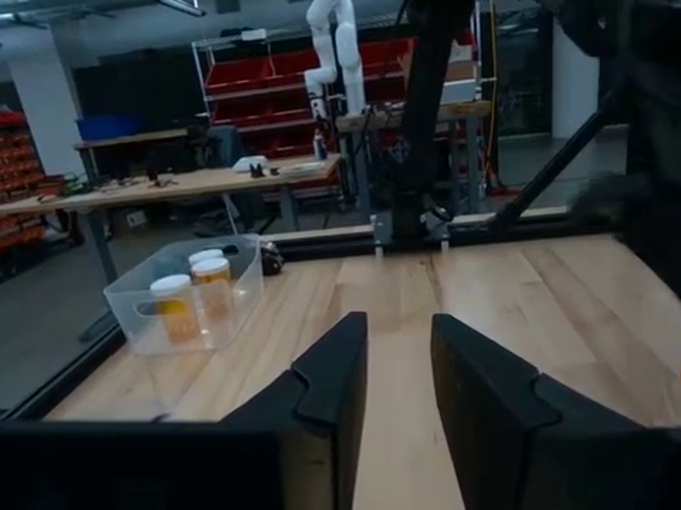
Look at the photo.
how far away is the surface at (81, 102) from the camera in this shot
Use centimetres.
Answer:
493.5 cm
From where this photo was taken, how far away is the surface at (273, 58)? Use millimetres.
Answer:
4164 mm
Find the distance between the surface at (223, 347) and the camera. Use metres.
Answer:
0.527 m
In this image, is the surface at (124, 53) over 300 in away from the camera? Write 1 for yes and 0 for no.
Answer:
0
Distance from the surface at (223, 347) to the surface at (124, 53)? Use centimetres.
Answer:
536.4 cm
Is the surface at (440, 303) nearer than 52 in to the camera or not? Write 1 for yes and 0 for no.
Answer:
1
